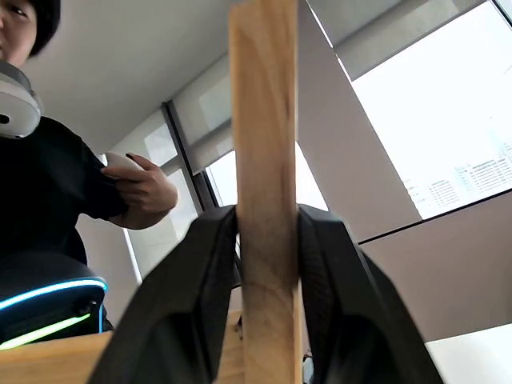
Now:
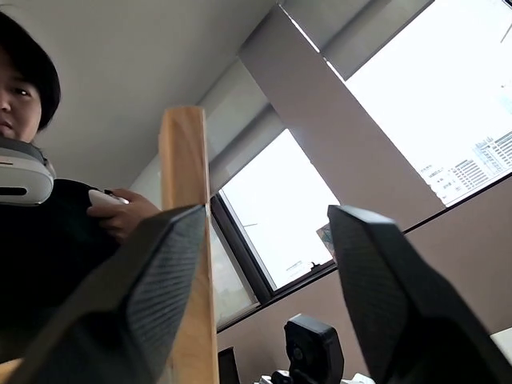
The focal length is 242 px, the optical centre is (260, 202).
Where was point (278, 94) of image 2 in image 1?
hidden
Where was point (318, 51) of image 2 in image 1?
[331, 46]
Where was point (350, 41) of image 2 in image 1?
[365, 43]
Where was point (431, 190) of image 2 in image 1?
[411, 201]
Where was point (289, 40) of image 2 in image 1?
[304, 28]
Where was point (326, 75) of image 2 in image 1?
[334, 72]
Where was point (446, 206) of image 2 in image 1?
[422, 218]
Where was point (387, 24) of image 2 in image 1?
[403, 34]
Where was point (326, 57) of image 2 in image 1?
[338, 54]
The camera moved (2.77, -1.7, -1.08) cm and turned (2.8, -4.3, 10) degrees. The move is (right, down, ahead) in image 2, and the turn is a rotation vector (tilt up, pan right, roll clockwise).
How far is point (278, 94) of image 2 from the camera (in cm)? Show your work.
Same point in image 1: hidden, so can't triangulate
Depth by eye ≈ 198.6 cm
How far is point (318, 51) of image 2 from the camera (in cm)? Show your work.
Same point in image 1: (331, 46)
Lens distortion: small
Corrected for the turn = (331, 46) rotated by (-2.8, 4.3, -10) degrees = (321, 48)
Shift in x = 321 − 318 = 3 px, too small to triangulate
Depth by eye ≈ 184.2 cm
